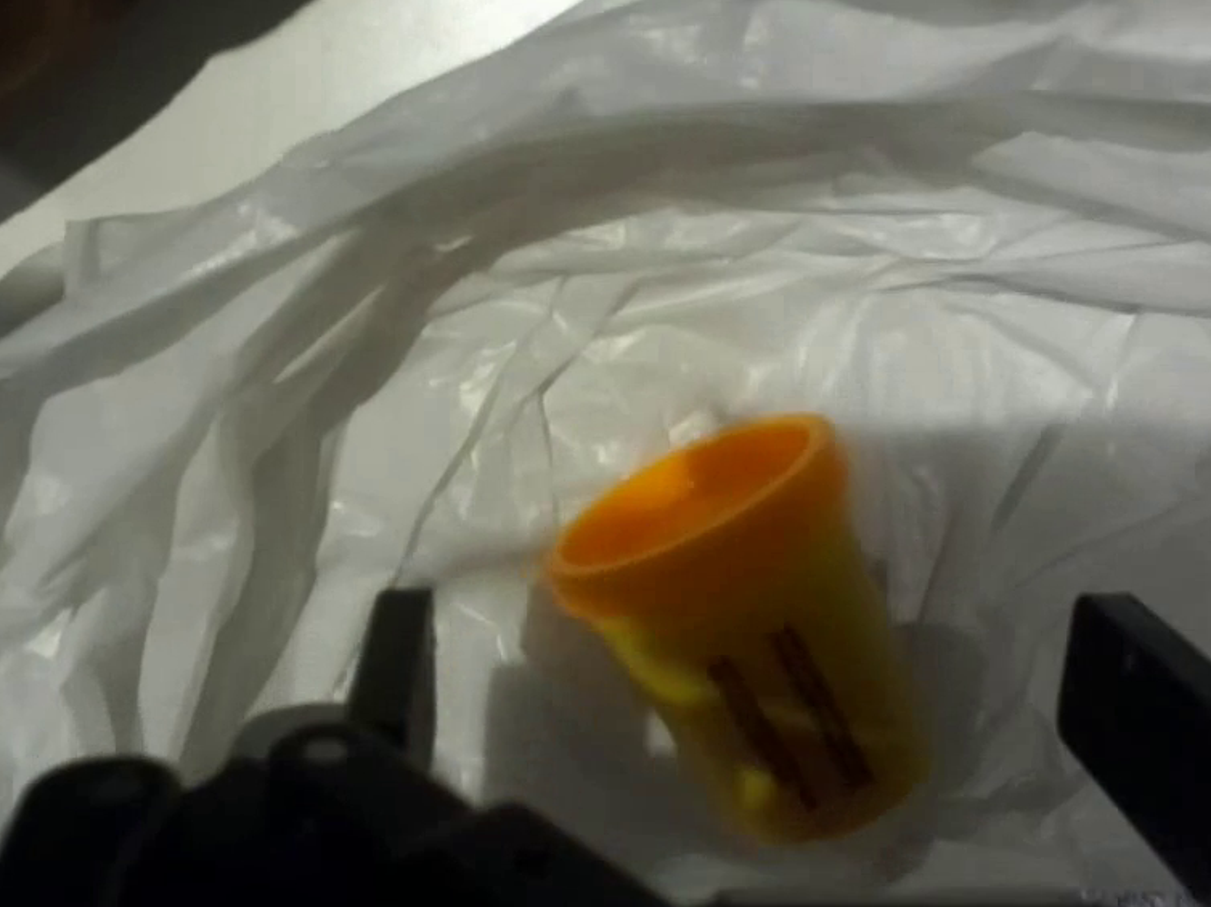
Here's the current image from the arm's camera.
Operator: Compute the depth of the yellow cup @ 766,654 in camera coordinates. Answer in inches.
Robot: 6.7 in.
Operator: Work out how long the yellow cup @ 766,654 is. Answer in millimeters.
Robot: 66 mm.
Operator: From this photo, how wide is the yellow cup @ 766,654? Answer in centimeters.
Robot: 4.0 cm.
